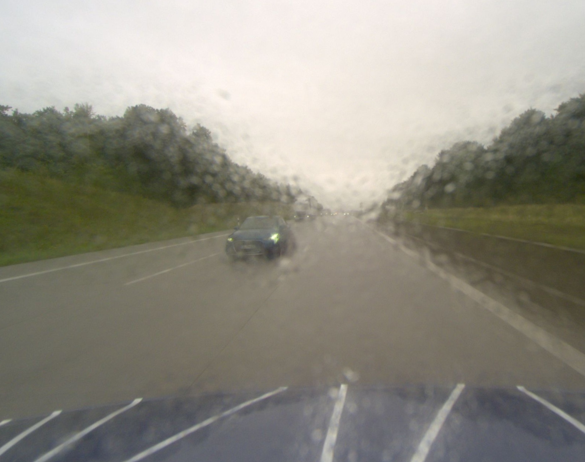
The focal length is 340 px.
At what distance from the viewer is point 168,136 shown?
212 feet

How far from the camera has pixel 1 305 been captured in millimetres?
8022

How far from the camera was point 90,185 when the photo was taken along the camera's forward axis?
1374 inches

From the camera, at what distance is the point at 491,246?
6.56 meters

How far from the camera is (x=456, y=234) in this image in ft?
28.9

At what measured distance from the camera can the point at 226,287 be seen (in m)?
8.17

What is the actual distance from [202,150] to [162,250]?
2642 inches

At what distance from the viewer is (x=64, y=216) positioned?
25.1m

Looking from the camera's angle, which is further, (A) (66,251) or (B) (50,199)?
(B) (50,199)

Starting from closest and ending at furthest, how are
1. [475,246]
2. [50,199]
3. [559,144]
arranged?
1. [475,246]
2. [50,199]
3. [559,144]

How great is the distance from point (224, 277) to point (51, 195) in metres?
24.5

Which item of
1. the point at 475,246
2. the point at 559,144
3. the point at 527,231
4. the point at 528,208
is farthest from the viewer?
the point at 559,144

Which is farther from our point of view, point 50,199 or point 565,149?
point 565,149

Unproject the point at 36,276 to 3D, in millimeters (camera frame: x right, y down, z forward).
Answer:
(-7459, 1311, 11750)

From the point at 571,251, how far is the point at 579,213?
138ft

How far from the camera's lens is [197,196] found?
7143cm

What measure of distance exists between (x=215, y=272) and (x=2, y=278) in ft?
20.6

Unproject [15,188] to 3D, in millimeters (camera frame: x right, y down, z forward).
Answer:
(-17859, -2937, 25841)

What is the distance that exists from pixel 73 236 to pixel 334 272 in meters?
19.7

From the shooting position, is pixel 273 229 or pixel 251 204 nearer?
pixel 273 229

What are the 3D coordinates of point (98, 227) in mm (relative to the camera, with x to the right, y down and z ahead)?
(-13028, -374, 26222)

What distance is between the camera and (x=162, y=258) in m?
14.4

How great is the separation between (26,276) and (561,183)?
231 ft
